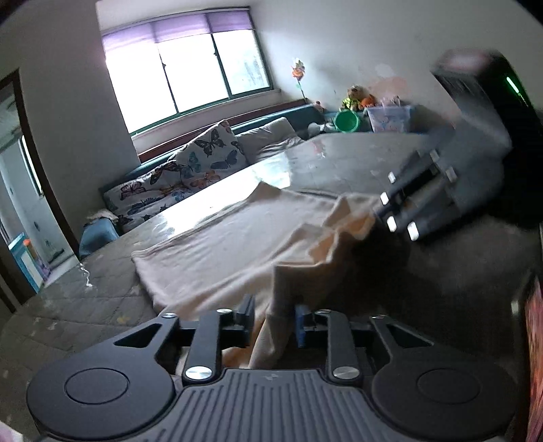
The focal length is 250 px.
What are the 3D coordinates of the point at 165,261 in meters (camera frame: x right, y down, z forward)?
(-0.159, 0.029, 0.350)

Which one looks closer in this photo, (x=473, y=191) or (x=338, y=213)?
(x=473, y=191)

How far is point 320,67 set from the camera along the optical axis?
2.24 meters

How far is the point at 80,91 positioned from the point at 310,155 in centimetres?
195.9

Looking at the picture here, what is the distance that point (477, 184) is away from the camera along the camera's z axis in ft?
0.40

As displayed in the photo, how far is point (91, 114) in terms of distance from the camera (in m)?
1.40

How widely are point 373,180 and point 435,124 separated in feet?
6.51

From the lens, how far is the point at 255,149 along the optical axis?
203.3 cm

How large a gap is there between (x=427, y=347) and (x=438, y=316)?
4.89 inches

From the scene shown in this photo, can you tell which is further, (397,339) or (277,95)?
(277,95)

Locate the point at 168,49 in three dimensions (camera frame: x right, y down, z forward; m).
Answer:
(-1.182, -2.176, 2.066)

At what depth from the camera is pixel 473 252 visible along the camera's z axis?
0.20 meters

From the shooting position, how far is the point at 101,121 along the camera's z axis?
4.834ft

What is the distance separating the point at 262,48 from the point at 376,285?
354.6 centimetres

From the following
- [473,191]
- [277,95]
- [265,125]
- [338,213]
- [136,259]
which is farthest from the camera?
[277,95]

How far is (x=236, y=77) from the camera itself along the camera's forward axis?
2650 mm

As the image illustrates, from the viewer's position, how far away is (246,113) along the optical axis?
93.58 inches

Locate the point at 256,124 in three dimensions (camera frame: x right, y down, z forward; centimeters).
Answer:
(-15.9, -107.2, 215.5)

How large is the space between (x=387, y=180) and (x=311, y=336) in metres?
0.37

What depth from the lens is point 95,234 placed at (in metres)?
1.09

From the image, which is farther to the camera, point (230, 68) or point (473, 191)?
point (230, 68)

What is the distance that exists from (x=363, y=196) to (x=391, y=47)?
226.8 cm

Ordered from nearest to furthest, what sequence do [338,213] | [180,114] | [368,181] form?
[338,213] < [368,181] < [180,114]
